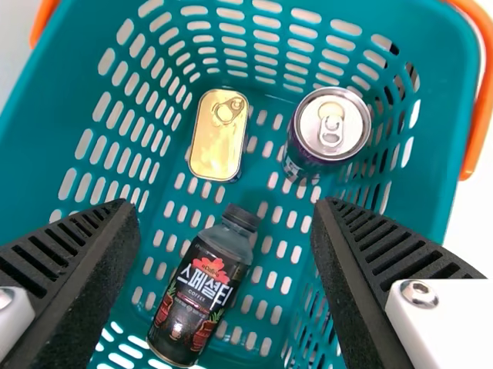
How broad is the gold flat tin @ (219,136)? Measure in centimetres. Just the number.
5.6

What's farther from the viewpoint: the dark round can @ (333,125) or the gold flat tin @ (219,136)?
gold flat tin

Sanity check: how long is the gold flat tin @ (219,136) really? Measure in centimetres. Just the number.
10.2

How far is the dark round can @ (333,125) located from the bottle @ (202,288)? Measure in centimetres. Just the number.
19.0

